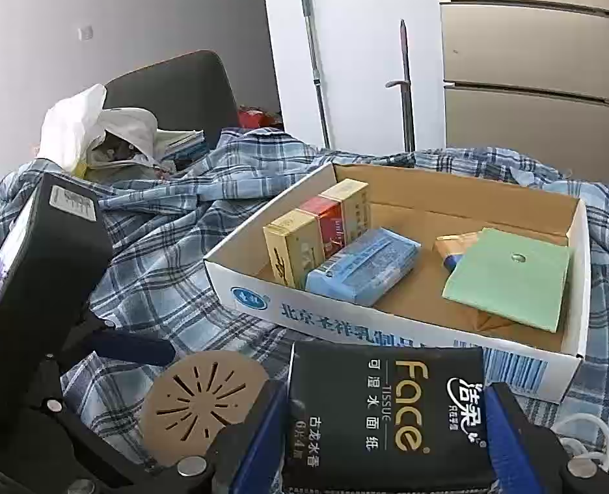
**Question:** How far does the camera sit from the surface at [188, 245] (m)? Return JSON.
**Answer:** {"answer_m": 0.353}

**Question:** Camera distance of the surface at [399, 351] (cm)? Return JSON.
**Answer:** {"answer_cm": 11.6}

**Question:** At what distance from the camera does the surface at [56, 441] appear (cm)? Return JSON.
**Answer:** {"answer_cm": 11.8}

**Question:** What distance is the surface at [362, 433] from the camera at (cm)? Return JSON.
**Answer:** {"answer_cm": 10.1}

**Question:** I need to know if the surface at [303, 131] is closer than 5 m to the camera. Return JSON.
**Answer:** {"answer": true}

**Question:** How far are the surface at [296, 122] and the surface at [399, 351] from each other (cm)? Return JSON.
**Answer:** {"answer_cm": 192.7}

